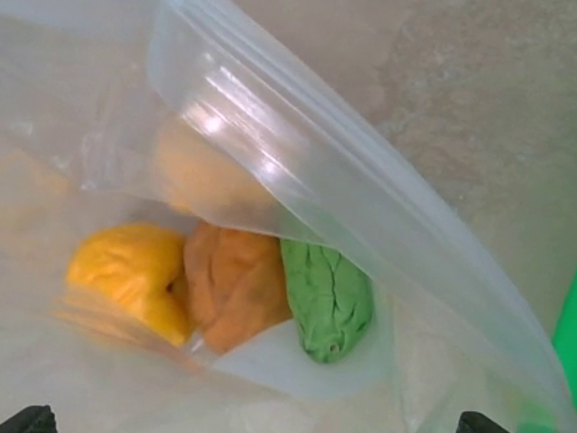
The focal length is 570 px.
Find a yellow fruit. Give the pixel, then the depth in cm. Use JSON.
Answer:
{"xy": [130, 280], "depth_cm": 28.2}

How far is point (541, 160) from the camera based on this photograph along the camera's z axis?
310 millimetres

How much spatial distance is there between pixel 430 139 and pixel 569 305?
142 millimetres

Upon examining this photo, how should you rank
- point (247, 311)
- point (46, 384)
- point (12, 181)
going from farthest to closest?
1. point (12, 181)
2. point (46, 384)
3. point (247, 311)

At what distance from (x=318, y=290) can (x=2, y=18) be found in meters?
0.34

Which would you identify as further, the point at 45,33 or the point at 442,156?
the point at 45,33

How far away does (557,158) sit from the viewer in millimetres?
308

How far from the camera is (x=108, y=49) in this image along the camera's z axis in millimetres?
381

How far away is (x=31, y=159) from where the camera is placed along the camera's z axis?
0.39m

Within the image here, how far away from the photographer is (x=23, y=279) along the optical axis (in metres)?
0.37

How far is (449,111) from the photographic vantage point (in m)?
0.33

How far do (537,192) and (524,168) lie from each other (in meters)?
0.01

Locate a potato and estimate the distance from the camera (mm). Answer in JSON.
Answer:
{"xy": [231, 286], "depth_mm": 274}

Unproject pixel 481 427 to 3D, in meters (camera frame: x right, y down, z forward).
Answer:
(0.029, 0.032, 0.085)

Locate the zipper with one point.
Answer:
[284,77]

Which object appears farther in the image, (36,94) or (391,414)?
(36,94)

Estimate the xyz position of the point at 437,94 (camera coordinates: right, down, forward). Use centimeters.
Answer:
(8.3, -6.8, 32.9)

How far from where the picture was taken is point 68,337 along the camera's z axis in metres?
0.35

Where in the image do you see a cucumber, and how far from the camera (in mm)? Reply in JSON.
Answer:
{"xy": [328, 302], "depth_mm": 225}

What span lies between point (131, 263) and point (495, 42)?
0.23m

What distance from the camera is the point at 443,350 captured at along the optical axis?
0.30 m
